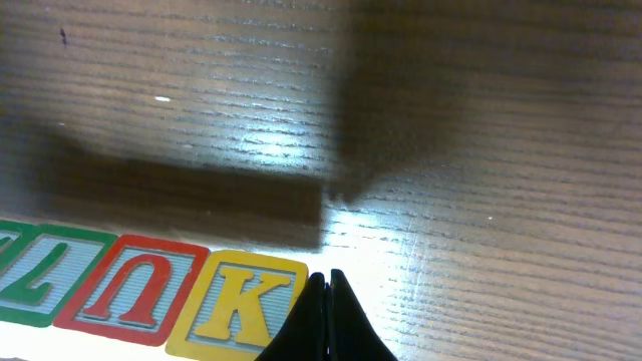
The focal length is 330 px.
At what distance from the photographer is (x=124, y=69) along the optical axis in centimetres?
10.9

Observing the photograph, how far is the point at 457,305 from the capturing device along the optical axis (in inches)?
4.82

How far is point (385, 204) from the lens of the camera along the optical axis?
0.112m

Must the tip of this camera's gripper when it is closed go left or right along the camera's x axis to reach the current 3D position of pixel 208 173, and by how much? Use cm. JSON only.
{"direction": "left", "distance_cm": 4.0}

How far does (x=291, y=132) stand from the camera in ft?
0.353

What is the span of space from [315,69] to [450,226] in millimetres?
69

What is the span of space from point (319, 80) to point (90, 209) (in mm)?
108

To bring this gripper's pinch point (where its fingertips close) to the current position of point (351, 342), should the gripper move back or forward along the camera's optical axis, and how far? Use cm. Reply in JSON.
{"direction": "back", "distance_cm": 3.7}

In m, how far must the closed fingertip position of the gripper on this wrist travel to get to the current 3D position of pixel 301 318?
0.030

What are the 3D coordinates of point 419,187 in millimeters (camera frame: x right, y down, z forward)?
(34, 3, 108)

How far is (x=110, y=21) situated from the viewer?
10.3cm

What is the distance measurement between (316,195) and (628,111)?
3.69 inches

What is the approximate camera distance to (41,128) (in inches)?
4.82

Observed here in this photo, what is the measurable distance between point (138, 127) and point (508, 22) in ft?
0.398

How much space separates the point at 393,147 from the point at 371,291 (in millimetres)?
58

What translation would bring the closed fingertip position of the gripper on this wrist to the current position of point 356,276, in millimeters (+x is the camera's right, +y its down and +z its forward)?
(15, 2, 30)

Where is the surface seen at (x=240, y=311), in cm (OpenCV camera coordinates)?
(-2.3, 3.9, 9.6)

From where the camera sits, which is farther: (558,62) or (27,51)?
(27,51)

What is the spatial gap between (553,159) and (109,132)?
0.490 feet

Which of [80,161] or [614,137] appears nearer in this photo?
[614,137]

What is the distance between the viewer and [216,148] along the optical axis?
0.114 meters

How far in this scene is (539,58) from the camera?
89 mm

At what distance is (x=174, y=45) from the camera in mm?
103

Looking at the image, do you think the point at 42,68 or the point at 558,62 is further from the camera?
the point at 42,68

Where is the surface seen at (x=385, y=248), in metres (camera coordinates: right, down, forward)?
(0.025, 0.025, 0.118)
